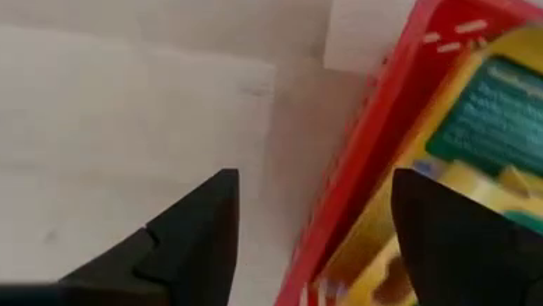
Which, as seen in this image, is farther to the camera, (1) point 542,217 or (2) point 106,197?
(2) point 106,197

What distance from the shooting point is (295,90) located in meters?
0.15

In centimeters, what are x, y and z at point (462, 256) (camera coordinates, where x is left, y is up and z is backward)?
(-3.2, -1.7, -7.6)

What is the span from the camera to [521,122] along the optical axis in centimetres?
11.2

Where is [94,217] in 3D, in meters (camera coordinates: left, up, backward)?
(0.063, -0.022, -0.164)

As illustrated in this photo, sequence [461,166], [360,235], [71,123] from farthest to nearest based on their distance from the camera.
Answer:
[71,123]
[360,235]
[461,166]

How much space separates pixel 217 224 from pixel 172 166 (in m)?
0.09

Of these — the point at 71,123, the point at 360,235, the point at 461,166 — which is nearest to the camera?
the point at 461,166

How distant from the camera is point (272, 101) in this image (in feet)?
0.50

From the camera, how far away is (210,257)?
0.249 ft

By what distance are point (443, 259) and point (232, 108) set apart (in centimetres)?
9.1

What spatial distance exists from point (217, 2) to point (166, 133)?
4.7cm

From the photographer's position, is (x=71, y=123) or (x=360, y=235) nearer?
(x=360, y=235)

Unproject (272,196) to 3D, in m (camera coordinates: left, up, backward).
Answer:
(-0.001, -0.015, -0.163)

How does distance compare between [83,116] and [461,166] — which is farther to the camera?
[83,116]

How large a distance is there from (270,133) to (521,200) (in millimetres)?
79

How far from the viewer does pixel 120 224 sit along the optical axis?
0.17 meters

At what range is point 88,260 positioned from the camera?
0.17m

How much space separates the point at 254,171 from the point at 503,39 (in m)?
0.09

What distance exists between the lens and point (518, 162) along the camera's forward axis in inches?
4.69

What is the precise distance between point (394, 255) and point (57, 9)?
12.8cm

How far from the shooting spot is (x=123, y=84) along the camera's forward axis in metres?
0.15

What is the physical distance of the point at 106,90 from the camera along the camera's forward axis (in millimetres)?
151
